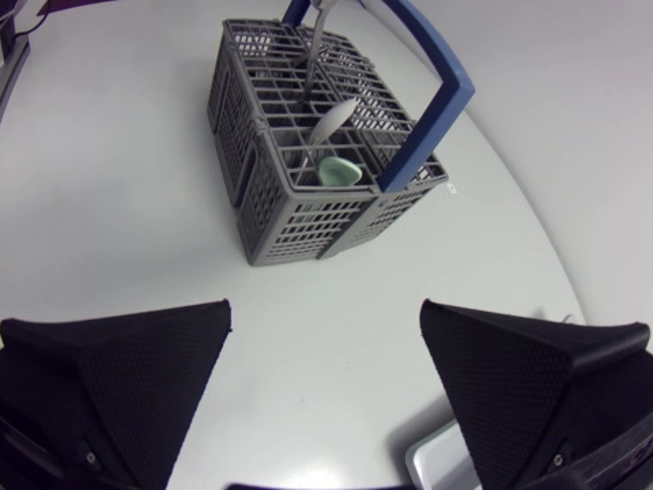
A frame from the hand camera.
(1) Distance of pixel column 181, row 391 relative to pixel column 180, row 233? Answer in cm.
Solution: 21.0
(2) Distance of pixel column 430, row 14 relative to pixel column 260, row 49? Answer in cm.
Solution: 67.4
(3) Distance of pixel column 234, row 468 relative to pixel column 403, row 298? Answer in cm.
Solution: 23.3
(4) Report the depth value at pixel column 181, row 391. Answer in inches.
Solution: 2.7
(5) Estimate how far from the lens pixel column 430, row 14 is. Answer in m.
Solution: 0.617
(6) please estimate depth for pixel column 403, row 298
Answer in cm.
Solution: 31.9
